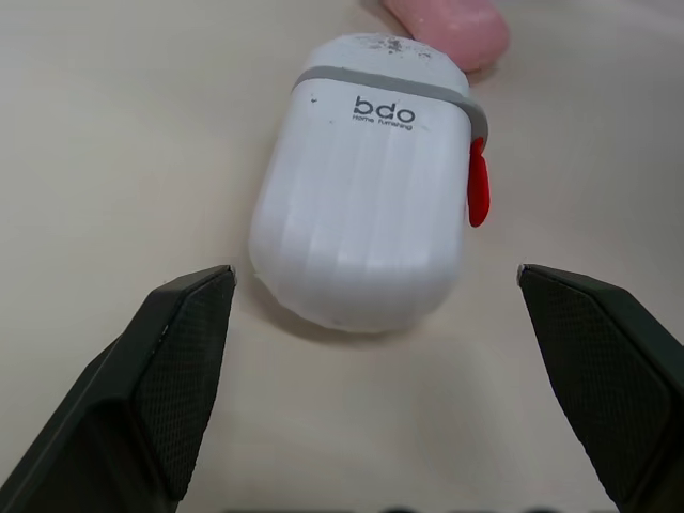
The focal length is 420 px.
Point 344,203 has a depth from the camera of 4.4 inches.
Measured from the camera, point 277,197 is 4.4 inches away.
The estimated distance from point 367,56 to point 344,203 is 2.5 inches.
